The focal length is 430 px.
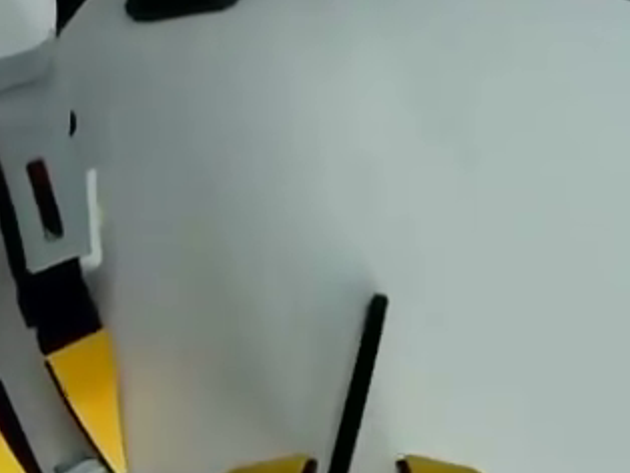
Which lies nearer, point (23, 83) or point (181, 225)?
point (23, 83)

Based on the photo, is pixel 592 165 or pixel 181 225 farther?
pixel 592 165

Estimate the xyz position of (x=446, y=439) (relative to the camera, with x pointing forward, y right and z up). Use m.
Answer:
(0.127, 0.044, -0.069)

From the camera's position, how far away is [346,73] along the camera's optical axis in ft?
0.78

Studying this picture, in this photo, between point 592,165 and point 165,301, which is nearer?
point 165,301

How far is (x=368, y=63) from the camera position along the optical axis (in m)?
0.24

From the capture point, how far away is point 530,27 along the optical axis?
287 mm

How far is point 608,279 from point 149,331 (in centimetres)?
19.8

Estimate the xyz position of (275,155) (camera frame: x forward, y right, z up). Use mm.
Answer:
(199, -19, 39)

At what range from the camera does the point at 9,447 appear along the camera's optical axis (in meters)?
0.09

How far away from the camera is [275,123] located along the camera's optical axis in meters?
0.21

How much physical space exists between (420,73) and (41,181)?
211 mm

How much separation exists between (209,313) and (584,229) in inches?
6.85

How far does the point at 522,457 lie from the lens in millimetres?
122

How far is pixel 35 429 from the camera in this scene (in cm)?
12.7

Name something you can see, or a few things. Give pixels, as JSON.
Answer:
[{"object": "thin black cable", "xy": [362, 359]}]

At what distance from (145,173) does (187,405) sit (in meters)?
0.11

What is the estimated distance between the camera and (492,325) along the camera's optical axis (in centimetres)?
15.0
